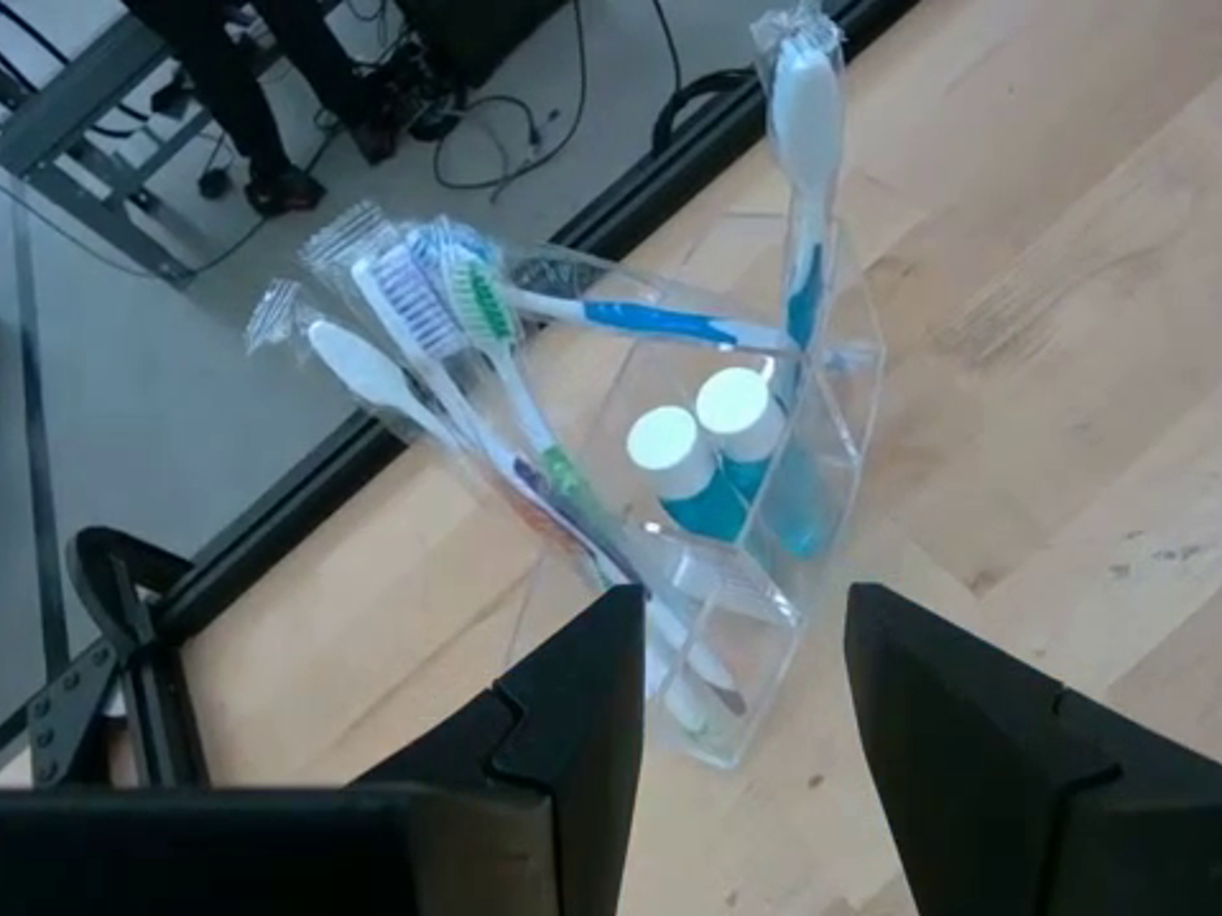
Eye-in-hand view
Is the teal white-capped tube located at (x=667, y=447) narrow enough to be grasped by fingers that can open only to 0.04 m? yes
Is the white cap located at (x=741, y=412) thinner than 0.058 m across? yes
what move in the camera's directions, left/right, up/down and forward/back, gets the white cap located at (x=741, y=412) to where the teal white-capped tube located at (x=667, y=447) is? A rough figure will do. 0.02 m to the left, 0.01 m down and 0.00 m forward
